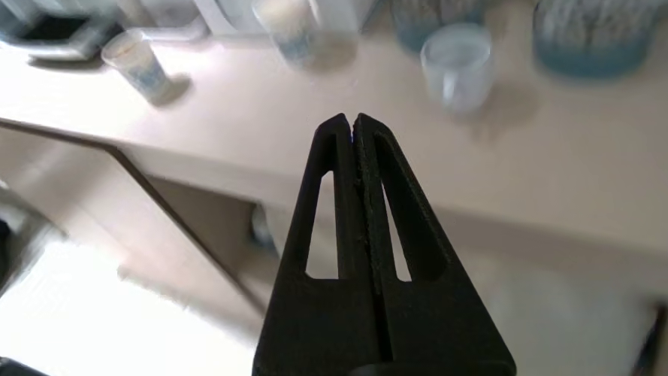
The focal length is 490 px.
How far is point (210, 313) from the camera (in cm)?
155.4
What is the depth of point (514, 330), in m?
0.777
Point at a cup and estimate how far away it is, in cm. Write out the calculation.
Location: (454, 53)
Endpoints: (452, 25), (464, 113)
Size in pixels = sqrt((464 - 452)^2 + (113 - 25)^2) = 89 px
Physical size ≈ 10.1 cm
Distance = focal length * physical size / size in pixels = 490 * 10.1 / 89 = 55.6 cm
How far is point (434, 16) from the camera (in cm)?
62.2
